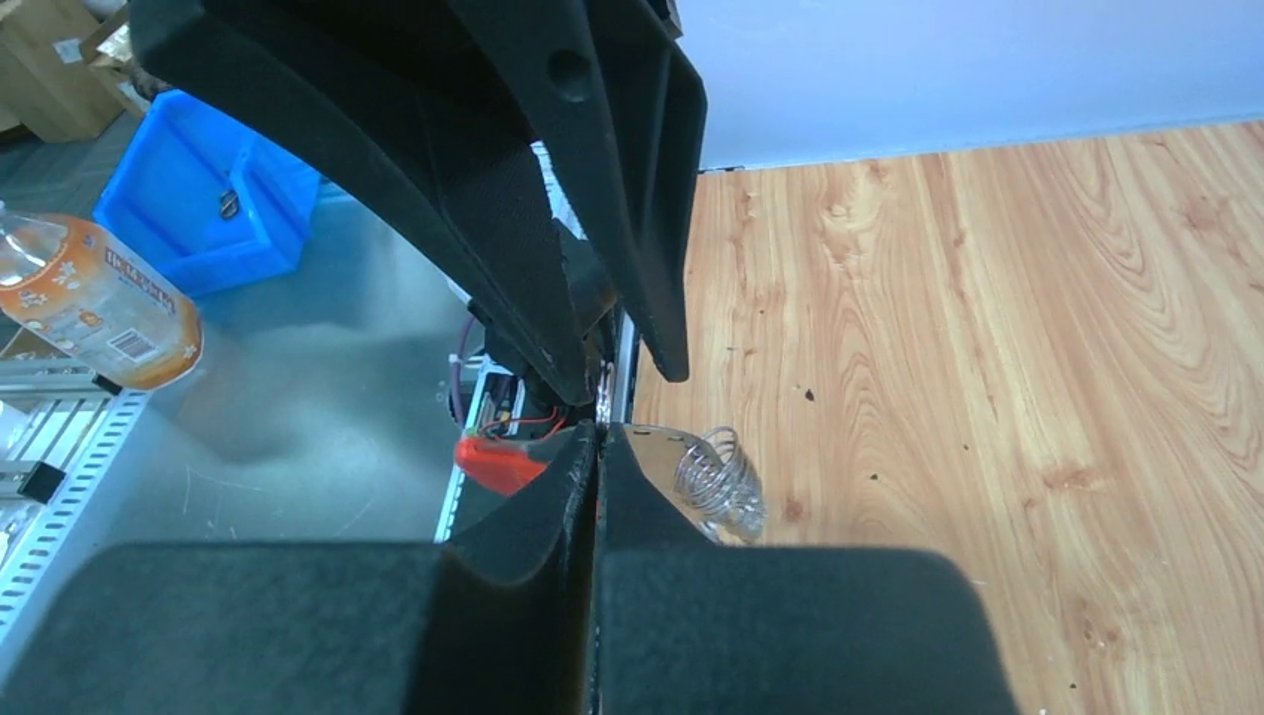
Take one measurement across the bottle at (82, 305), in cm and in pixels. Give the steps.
Physical span: about 9.7 cm
Opposite edges: (56, 346), (122, 245)
Span in pixels = sqrt((122 - 56)^2 + (346 - 245)^2) = 121 px
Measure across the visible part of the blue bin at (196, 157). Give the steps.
Physical span: about 20.2 cm
Opposite edges: (124, 156), (299, 258)
Span in pixels = sqrt((299 - 124)^2 + (258 - 156)^2) = 203 px
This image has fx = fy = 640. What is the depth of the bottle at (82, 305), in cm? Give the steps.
Distance = focal length * physical span / span in pixels = 640 * 9.7 / 121 = 51.3 cm
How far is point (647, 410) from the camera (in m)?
0.485
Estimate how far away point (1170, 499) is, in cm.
37.5
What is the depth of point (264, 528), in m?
0.492
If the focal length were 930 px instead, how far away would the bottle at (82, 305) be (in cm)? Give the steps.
Distance = focal length * physical span / span in pixels = 930 * 9.7 / 121 = 74.6 cm
